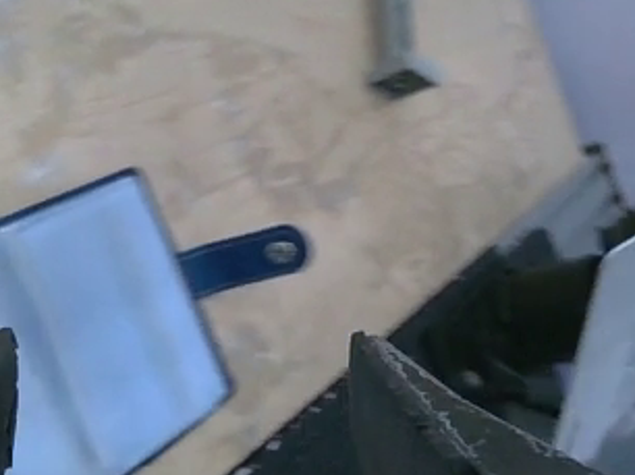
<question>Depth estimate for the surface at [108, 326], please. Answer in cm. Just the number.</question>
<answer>28.4</answer>
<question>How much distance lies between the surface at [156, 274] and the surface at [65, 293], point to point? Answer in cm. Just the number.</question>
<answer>4.1</answer>
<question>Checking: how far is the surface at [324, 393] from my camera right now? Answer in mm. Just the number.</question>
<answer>387</answer>
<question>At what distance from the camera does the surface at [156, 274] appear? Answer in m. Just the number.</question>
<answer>0.305</answer>
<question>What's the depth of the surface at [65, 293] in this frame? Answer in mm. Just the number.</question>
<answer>274</answer>
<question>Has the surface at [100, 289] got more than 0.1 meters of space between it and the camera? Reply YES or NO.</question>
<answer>YES</answer>
